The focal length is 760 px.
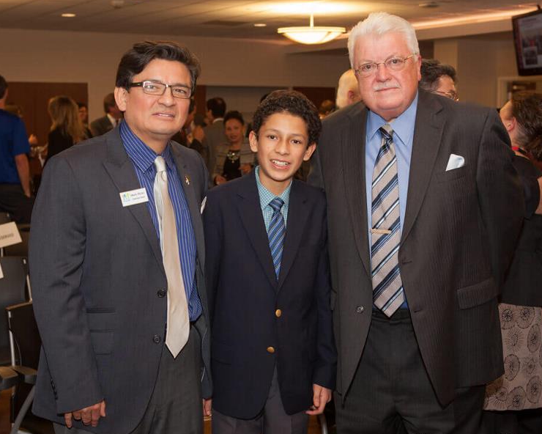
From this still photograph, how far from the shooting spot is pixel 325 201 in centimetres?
248

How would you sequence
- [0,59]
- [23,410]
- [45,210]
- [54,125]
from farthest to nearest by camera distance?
1. [0,59]
2. [54,125]
3. [23,410]
4. [45,210]

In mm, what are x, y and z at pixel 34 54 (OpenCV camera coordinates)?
(-4653, -3196, 14900)

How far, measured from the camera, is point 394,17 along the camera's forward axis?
235 centimetres

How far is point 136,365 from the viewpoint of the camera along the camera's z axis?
2.16 meters

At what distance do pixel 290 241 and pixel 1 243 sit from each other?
102 inches

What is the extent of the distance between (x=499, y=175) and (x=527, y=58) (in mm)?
8373

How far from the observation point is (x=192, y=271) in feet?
7.54

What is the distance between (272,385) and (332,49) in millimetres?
14664

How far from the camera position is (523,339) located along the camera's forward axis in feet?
10.7

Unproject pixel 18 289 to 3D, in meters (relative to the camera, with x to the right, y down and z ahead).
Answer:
(-1.38, 0.39, 4.13)

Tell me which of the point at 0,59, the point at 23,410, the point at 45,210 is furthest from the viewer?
the point at 0,59

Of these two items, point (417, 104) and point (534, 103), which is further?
point (534, 103)

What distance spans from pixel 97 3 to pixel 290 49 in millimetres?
7188

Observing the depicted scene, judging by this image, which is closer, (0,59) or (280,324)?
(280,324)

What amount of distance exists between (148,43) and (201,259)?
67 centimetres

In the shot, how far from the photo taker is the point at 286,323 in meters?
2.38

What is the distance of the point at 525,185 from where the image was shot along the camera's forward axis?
2871mm

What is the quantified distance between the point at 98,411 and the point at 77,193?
0.62 metres

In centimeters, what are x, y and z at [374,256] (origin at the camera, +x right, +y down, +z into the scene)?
(32, 12, 234)

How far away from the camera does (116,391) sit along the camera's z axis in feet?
7.09

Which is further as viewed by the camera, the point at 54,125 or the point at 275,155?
the point at 54,125

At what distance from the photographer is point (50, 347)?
6.80ft
